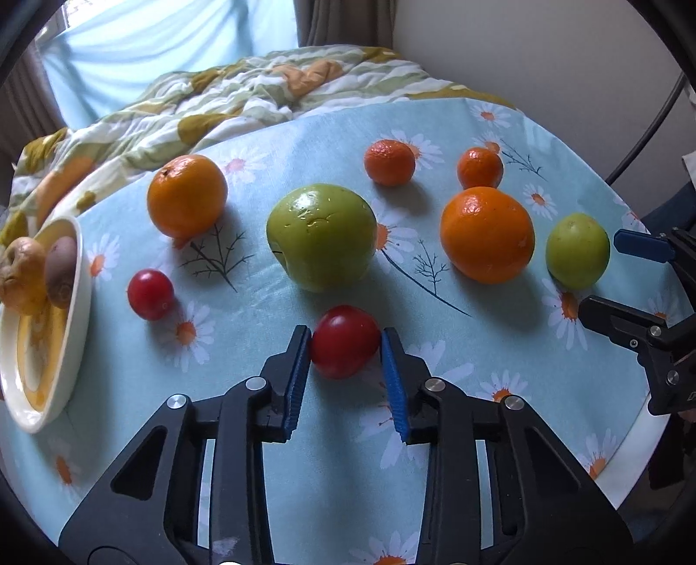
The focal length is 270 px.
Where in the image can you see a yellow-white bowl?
(65, 373)

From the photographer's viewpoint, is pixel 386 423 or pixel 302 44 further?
pixel 302 44

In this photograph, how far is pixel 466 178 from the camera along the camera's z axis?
174 millimetres

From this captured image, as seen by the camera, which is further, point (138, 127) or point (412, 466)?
point (138, 127)

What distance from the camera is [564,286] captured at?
5.89 inches

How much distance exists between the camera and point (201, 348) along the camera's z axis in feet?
0.428

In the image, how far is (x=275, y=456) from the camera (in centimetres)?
10.4

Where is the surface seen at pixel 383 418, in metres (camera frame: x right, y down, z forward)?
(0.018, 0.075, 0.115)

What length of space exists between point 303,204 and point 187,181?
3.22 inches

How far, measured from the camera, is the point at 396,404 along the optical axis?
0.266ft

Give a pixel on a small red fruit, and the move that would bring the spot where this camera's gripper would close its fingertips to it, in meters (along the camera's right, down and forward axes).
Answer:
(344,341), offset (0.000, -0.002, -0.019)

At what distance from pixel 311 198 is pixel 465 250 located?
0.267 feet

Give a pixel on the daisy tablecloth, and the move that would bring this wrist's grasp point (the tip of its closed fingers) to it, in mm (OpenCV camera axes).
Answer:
[330, 438], offset (-7, 49, -20)

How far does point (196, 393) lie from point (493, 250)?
0.174m

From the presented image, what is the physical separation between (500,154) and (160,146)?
2.195ft

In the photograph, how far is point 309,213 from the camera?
11.2cm

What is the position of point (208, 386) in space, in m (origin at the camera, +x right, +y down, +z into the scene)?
(-0.074, 0.065, 0.120)

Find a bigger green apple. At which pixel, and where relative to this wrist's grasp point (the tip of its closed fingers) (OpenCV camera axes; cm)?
(321, 241), offset (-1.0, -4.5, -1.9)

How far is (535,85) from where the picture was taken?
482mm

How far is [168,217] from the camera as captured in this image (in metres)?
0.137

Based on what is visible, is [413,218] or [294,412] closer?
[294,412]
